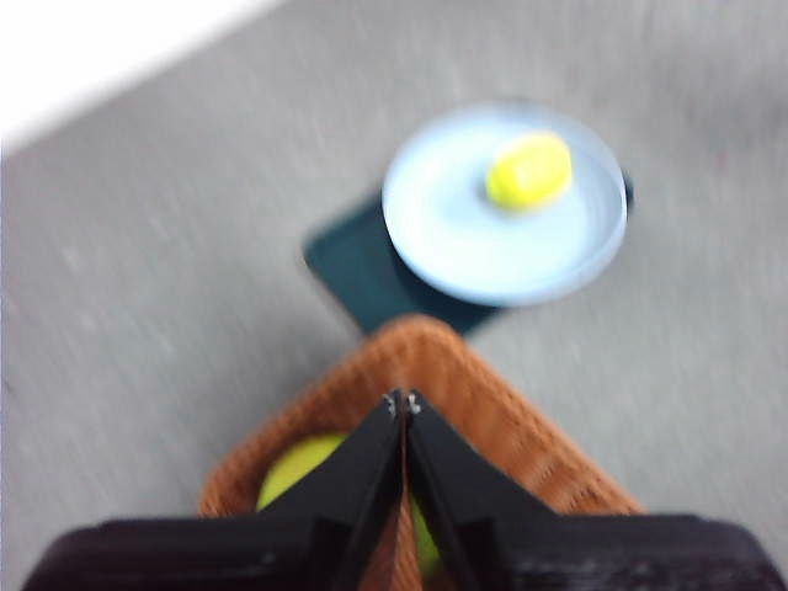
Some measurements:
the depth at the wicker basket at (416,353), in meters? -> 0.393
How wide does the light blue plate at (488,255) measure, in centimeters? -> 20.8
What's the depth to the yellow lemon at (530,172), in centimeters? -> 47.9
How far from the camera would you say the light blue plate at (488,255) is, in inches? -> 19.2
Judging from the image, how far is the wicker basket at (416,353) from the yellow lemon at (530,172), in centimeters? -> 19.7
